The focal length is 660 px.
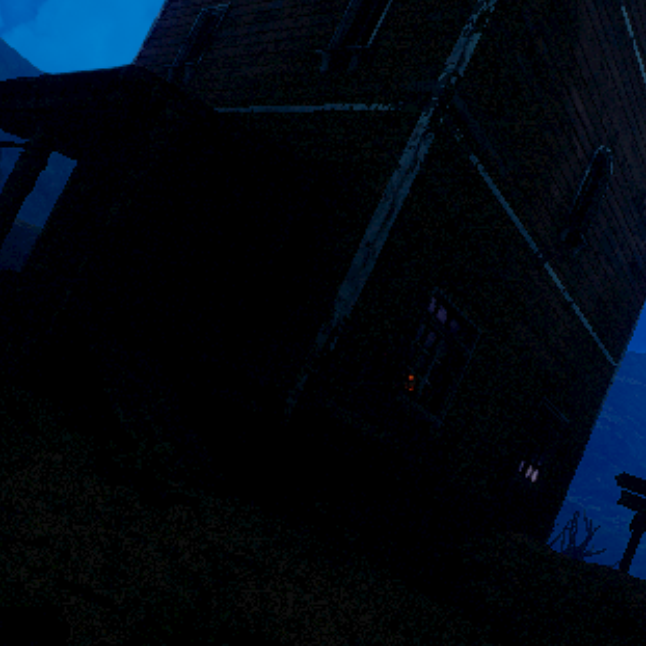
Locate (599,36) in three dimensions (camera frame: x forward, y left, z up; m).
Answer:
(10.31, -4.27, 4.28)

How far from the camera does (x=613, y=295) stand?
495 inches

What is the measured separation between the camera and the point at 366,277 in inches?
304

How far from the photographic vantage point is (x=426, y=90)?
8.31 m

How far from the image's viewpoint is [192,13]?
1338 centimetres

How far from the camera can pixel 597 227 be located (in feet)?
37.8

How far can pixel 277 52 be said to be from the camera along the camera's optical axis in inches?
429

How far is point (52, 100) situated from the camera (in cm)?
954

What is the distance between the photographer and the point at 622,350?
13.4 m

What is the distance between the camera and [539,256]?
10317 millimetres
